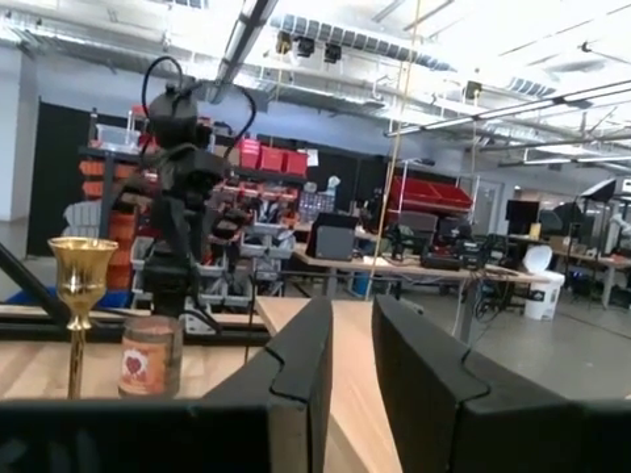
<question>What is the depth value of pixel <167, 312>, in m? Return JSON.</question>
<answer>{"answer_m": 0.710}</answer>
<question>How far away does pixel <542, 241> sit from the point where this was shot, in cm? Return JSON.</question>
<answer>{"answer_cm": 473.8}</answer>
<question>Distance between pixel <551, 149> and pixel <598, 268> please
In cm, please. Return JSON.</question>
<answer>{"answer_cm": 164.6}</answer>
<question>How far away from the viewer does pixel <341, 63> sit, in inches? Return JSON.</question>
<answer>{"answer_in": 182.5}</answer>
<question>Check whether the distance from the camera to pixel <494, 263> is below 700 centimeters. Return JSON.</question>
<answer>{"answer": true}</answer>
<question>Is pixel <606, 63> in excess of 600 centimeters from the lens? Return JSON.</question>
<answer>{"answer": false}</answer>
